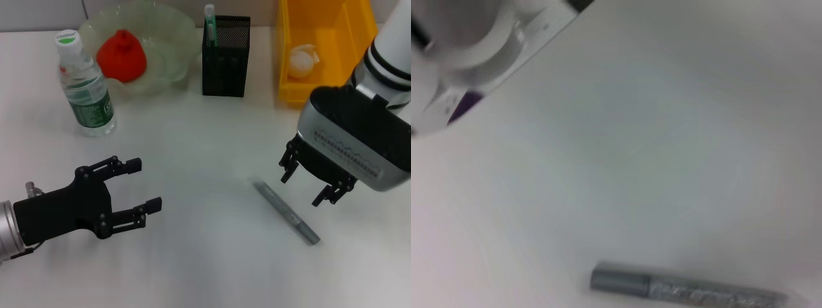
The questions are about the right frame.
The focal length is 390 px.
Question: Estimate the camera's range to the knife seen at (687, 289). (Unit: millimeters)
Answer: 225mm

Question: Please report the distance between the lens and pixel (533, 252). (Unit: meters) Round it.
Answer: 0.23m

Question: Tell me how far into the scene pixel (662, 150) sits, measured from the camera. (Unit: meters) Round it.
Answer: 0.25m

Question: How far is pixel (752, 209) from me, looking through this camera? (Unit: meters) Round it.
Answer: 0.25m

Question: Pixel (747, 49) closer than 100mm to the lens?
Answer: nope

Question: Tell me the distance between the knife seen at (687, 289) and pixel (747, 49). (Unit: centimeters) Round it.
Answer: 16cm

